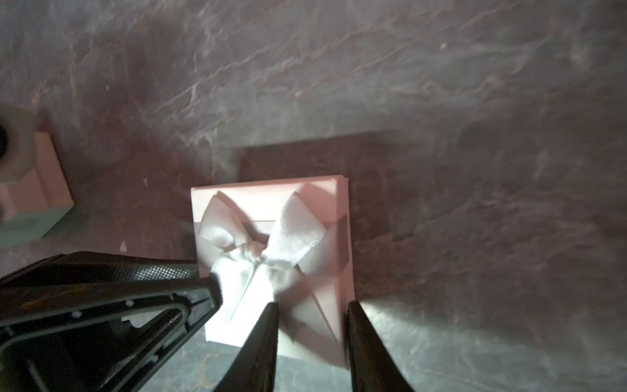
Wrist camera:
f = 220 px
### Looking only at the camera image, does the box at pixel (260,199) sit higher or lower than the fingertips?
Higher.

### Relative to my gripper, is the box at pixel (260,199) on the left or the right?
left

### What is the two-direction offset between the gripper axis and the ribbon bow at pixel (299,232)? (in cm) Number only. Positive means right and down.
[-0.5, -3.5]

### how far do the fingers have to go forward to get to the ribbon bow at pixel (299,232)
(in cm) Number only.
0.9

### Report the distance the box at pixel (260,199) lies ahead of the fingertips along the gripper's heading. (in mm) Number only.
21

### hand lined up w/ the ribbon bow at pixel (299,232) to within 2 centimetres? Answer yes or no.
No.

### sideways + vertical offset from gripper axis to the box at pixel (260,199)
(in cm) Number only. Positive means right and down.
[-2.2, -4.3]

